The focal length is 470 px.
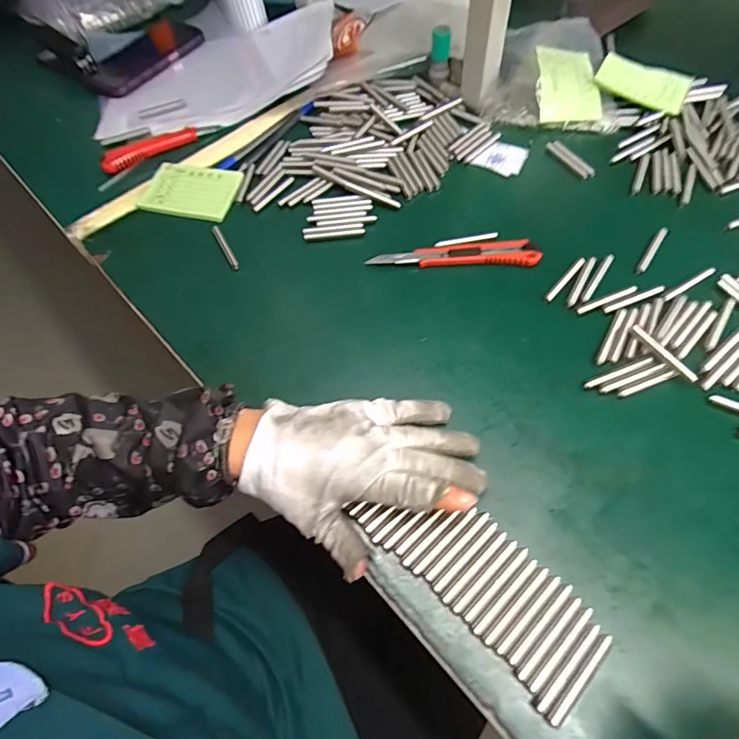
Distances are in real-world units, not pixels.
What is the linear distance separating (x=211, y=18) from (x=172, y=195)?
1.244ft

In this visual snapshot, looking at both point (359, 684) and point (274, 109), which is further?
point (274, 109)

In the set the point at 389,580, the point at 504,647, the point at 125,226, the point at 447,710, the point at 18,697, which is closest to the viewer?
the point at 18,697

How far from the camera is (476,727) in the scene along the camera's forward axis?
0.432 m

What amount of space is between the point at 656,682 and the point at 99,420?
1.224 ft

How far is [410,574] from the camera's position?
0.989 feet

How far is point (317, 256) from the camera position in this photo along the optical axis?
44.8 cm

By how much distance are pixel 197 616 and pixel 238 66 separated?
0.719m

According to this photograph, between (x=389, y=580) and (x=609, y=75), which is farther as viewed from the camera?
(x=609, y=75)

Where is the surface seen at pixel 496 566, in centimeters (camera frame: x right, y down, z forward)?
(8.1, 12.5, 29.6)

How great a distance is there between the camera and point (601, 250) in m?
0.423

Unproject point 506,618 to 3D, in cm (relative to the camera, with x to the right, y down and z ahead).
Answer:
(8.3, 15.1, 28.2)

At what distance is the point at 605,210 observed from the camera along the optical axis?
455mm

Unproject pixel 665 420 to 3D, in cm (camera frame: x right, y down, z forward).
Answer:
(21.9, 3.7, 34.5)

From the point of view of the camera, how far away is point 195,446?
0.976 feet

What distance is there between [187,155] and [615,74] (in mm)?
503

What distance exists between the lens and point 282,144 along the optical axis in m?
0.530

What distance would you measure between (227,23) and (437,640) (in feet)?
2.619

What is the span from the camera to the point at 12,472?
28.9 centimetres

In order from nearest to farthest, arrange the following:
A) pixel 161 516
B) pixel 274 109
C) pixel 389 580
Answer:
pixel 389 580, pixel 274 109, pixel 161 516

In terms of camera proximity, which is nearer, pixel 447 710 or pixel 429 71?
pixel 447 710

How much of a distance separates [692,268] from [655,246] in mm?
36

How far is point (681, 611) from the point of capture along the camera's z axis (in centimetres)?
28.5
